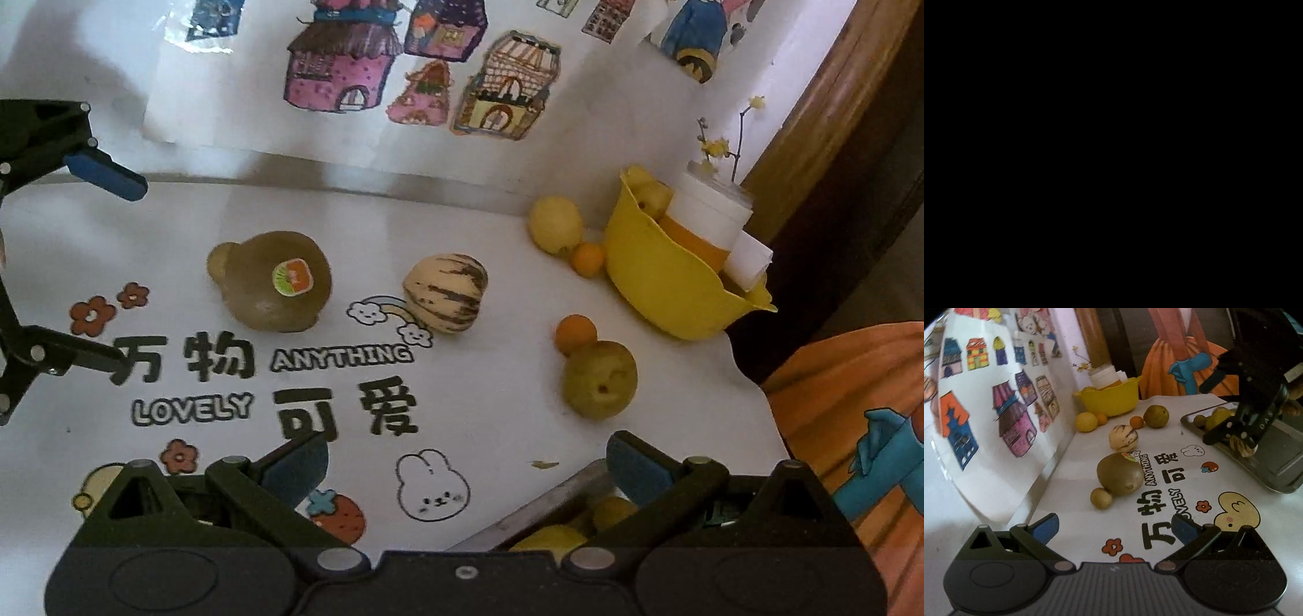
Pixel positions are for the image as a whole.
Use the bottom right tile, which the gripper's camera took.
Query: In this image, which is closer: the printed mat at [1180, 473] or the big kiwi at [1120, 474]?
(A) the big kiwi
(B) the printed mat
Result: A
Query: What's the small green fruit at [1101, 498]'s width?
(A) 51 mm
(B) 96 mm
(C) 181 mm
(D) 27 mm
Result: D
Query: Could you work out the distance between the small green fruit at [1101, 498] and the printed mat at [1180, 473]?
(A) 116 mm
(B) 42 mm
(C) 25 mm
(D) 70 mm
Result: A
